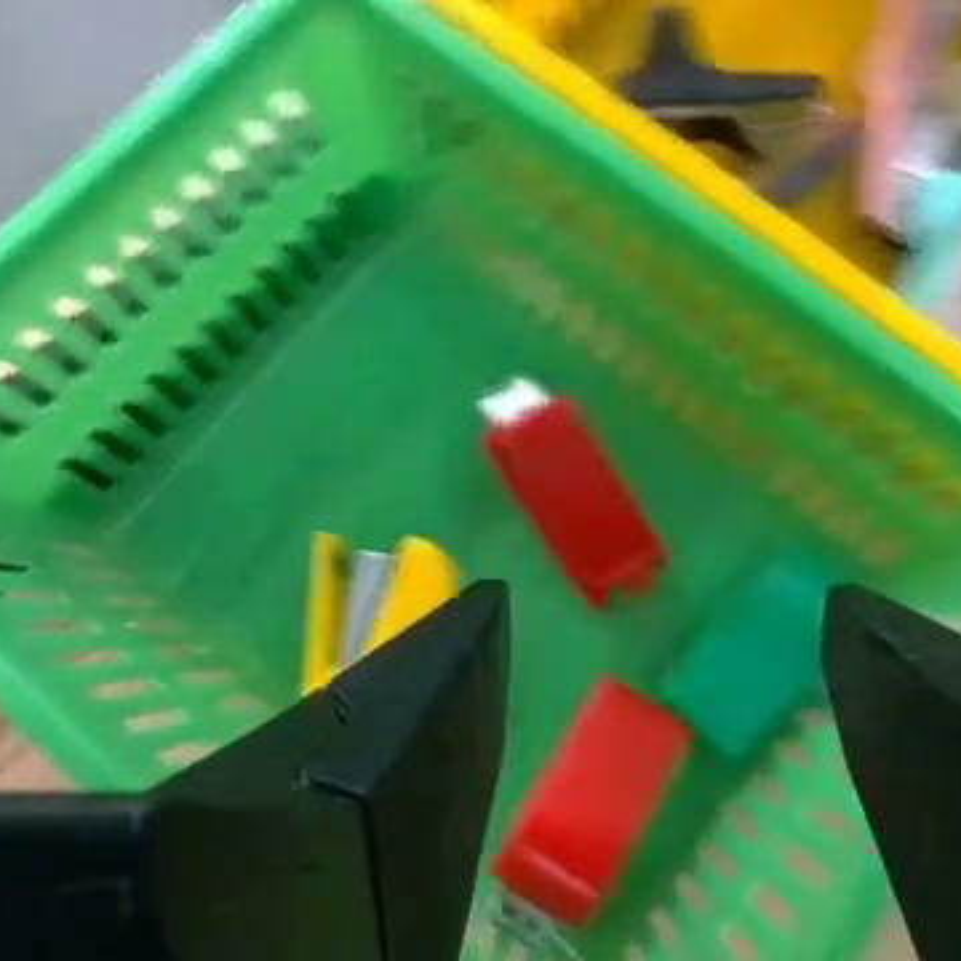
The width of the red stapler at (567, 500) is 2 centimeters.
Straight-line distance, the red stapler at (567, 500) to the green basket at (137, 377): 8 centimeters.
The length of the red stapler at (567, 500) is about 5 centimeters.
